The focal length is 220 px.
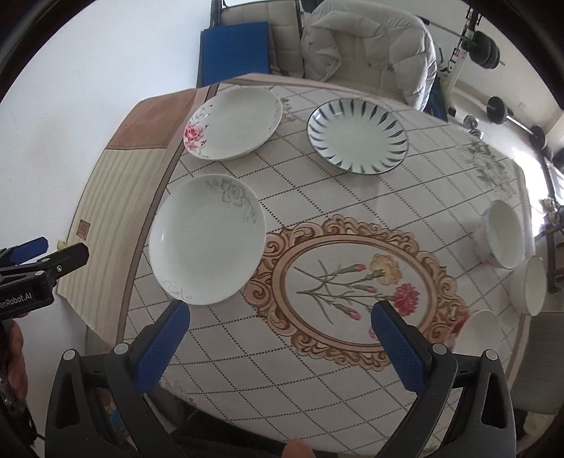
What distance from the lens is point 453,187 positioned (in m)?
0.30

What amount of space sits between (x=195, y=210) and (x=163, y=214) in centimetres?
6.9

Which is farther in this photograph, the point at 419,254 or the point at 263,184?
the point at 263,184

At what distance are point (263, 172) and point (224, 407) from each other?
408 millimetres

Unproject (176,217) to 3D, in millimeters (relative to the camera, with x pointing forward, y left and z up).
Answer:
(366, 190, 40)

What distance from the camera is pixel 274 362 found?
28.4 cm

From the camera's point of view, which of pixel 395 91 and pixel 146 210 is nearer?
pixel 146 210

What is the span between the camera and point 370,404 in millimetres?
241

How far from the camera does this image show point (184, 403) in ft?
0.92

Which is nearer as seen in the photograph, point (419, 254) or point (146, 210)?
point (419, 254)

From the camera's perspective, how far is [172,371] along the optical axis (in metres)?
0.30

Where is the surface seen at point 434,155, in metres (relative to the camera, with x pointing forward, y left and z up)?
(0.320, -0.298, 0.163)

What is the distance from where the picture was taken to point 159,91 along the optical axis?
598mm

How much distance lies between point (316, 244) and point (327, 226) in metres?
0.03

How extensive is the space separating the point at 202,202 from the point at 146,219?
14.3 centimetres

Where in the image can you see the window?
(550, 175)

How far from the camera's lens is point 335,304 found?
291 mm

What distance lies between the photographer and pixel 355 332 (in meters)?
0.28
